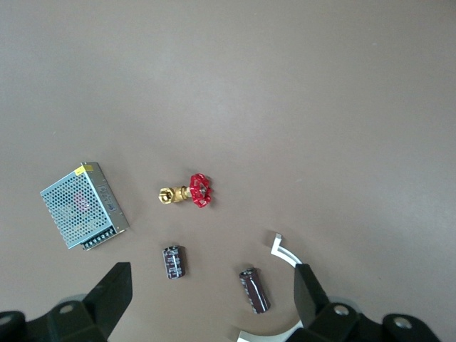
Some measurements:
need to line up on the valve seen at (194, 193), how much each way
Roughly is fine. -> Left 41 millimetres, then up 13 millimetres.
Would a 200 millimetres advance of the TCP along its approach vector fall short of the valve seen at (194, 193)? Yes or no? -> Yes.
